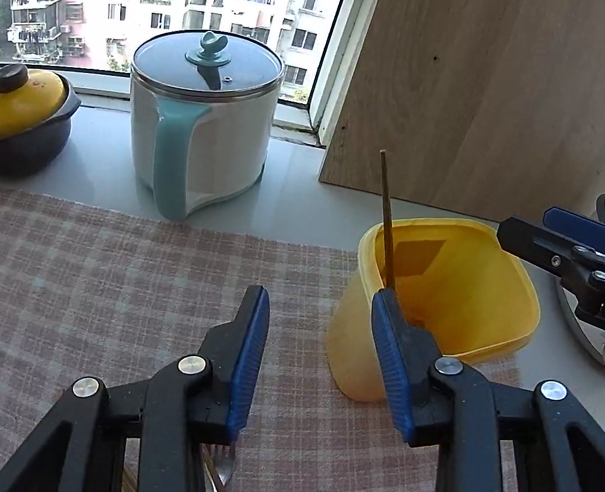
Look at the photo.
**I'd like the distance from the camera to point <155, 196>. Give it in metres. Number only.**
0.321

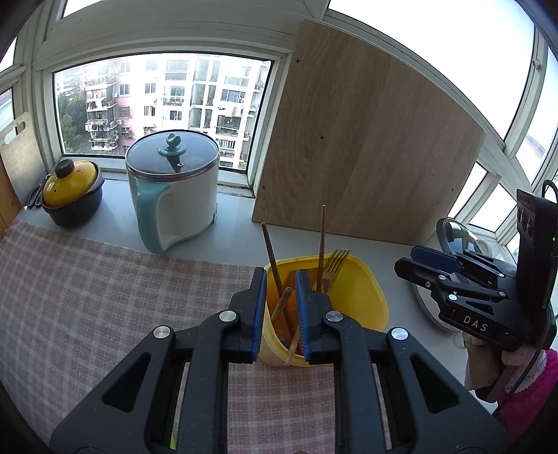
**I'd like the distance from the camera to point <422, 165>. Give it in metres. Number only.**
0.403

